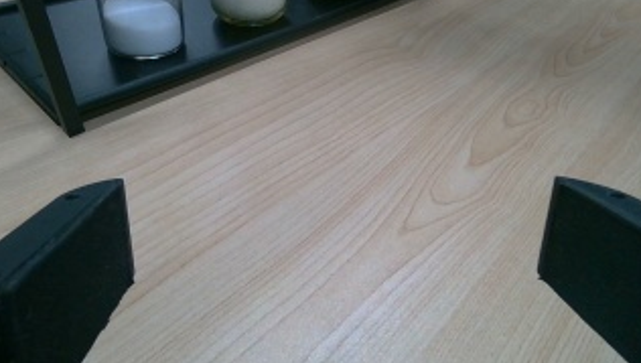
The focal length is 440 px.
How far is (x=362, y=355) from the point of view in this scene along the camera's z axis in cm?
18.0

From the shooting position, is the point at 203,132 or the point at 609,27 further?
the point at 609,27

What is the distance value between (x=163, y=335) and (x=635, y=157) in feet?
0.997

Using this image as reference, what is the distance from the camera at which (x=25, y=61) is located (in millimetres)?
315

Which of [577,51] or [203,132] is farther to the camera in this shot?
[577,51]

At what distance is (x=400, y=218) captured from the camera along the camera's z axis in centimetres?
23.8

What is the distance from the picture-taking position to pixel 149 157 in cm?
25.6

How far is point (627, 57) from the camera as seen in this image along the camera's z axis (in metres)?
0.418

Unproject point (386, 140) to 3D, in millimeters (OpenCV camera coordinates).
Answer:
(42, -26, 288)

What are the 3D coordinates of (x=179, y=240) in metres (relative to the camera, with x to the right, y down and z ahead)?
(-0.070, 0.029, 0.213)

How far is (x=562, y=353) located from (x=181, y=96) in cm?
26.9

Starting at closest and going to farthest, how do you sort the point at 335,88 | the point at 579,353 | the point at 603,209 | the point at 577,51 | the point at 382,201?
1. the point at 603,209
2. the point at 579,353
3. the point at 382,201
4. the point at 335,88
5. the point at 577,51

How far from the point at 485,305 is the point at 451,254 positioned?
0.029 meters

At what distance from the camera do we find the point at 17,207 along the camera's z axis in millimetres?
221

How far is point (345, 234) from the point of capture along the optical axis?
0.742ft

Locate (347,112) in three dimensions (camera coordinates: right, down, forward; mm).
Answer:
(18, -48, 310)

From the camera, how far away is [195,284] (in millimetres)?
196

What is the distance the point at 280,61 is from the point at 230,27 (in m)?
0.064

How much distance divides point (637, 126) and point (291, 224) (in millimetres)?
266

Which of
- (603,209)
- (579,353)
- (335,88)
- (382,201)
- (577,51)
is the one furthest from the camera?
(577,51)

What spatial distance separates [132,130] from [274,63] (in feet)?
0.443

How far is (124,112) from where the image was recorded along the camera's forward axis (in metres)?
0.291

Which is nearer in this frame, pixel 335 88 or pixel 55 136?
pixel 55 136
